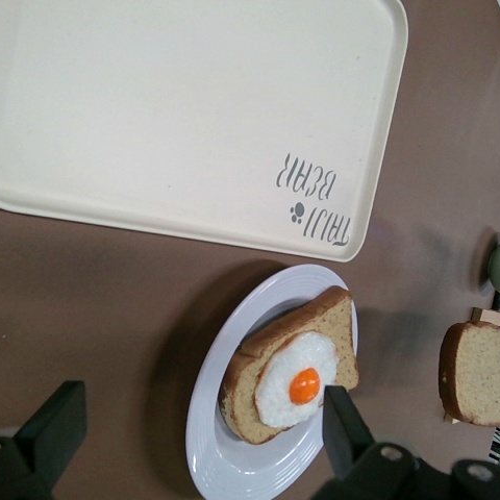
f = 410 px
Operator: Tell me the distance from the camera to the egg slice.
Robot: 34.1 cm
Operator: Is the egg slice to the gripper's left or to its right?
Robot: right
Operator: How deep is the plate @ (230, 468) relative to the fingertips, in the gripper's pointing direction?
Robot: 15.3 cm
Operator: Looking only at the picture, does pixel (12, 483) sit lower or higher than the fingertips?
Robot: lower
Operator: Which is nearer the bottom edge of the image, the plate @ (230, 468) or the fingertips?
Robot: the plate @ (230, 468)
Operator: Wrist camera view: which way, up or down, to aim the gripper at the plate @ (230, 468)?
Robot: down
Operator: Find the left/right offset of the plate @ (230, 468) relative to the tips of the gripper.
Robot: 1.0 cm to the right
